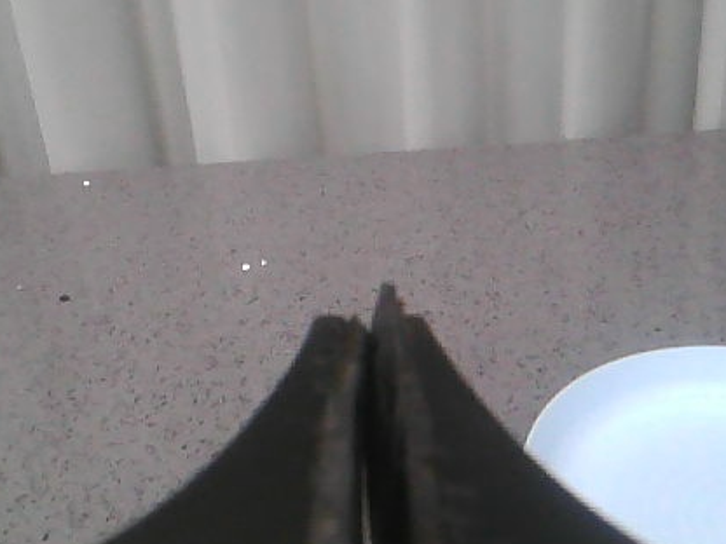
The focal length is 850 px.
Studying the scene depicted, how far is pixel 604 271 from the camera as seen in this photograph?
521mm

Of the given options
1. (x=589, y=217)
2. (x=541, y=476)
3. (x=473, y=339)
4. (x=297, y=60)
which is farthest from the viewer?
(x=297, y=60)

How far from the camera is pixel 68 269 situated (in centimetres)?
59.3

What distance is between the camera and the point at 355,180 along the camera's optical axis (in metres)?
0.68

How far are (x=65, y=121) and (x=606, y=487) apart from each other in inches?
20.98

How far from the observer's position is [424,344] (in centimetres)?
11.0

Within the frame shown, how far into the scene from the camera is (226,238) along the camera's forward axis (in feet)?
2.01

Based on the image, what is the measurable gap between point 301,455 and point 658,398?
358mm

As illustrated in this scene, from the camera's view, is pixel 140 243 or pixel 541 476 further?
pixel 140 243

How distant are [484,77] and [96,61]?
1.047 feet

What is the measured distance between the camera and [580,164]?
0.66m

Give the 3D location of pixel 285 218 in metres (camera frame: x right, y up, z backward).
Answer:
(-0.057, 0.039, -0.627)

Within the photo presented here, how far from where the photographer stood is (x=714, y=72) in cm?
67.3

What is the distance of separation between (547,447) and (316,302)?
0.19 metres

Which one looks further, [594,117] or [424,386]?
[594,117]

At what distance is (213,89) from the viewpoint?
69.5 cm

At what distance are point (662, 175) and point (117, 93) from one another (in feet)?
1.45

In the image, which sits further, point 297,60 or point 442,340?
point 297,60

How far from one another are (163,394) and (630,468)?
235 millimetres

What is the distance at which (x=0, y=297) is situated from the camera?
1.865 feet

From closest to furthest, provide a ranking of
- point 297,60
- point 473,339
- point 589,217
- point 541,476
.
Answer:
point 541,476, point 473,339, point 589,217, point 297,60

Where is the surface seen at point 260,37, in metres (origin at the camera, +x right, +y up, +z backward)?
(-0.083, 0.189, -0.676)

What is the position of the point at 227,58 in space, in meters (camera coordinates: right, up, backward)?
(-0.109, 0.172, -0.679)
